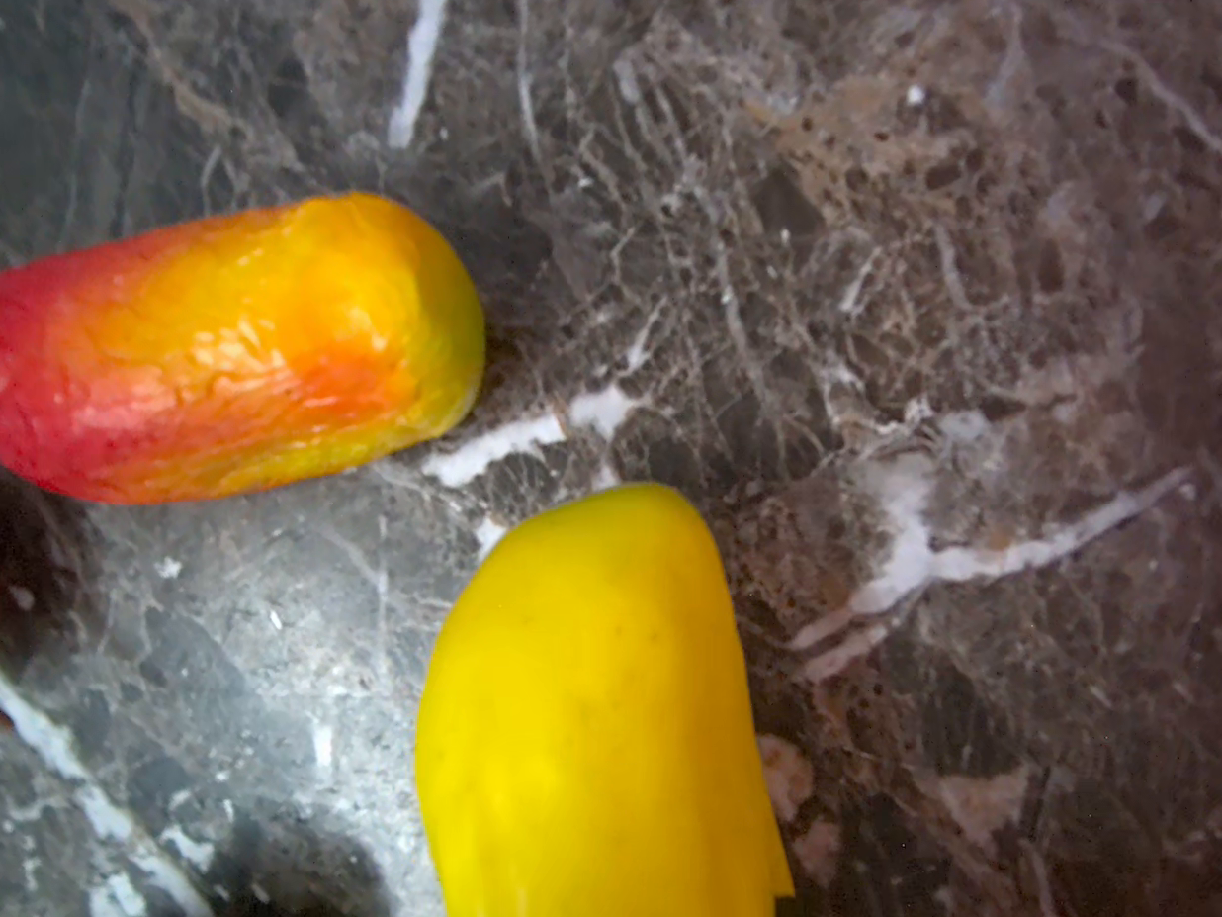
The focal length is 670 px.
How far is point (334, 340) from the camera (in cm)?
8.6
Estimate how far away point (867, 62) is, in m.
0.112
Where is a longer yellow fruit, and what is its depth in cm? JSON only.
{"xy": [593, 794], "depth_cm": 7.5}
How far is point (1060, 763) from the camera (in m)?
0.113
